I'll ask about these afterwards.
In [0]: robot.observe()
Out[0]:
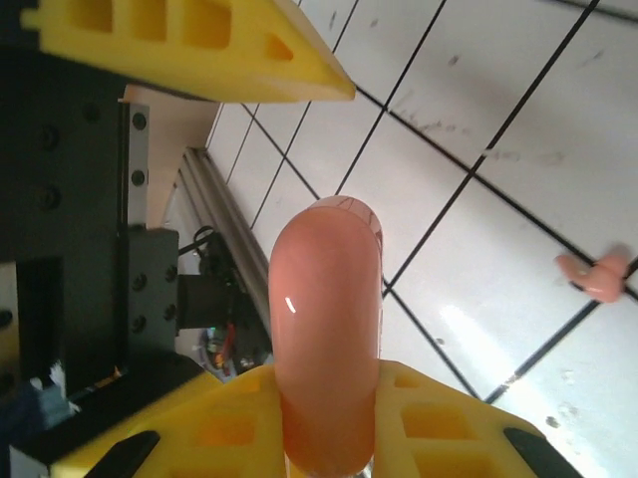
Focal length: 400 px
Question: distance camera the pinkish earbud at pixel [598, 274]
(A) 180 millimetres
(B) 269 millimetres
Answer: A

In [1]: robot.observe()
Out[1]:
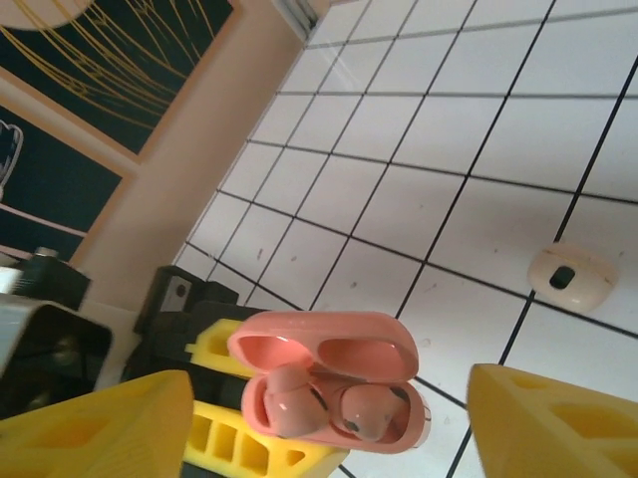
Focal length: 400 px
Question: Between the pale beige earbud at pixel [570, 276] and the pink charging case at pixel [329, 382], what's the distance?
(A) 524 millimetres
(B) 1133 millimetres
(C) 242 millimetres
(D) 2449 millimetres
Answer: C

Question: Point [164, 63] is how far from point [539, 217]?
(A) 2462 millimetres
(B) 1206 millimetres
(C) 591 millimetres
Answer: C

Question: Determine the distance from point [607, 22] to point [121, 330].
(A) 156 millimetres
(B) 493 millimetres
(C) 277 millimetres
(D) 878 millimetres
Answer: B

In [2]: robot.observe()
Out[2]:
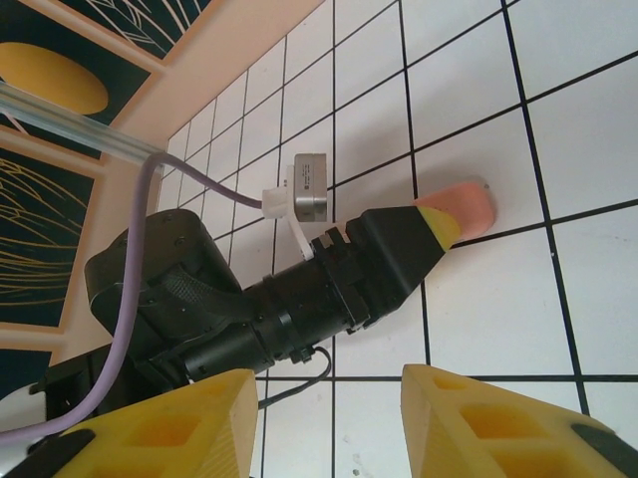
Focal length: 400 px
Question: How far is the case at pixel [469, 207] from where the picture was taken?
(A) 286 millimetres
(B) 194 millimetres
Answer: A

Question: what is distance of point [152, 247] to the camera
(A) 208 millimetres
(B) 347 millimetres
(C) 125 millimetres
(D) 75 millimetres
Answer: A

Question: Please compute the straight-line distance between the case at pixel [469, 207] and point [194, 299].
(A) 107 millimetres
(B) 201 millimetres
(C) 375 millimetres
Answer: B

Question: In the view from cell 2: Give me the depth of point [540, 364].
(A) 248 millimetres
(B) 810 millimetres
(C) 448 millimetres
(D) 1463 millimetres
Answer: A

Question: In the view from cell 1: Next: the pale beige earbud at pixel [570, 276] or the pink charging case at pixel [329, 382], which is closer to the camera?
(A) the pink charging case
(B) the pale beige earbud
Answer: A

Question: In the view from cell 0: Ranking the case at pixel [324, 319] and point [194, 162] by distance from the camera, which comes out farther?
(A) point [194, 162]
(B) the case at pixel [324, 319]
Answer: A

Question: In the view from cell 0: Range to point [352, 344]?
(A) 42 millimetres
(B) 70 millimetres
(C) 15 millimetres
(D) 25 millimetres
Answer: B

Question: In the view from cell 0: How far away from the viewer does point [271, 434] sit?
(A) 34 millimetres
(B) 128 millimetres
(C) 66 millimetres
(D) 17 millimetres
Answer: C

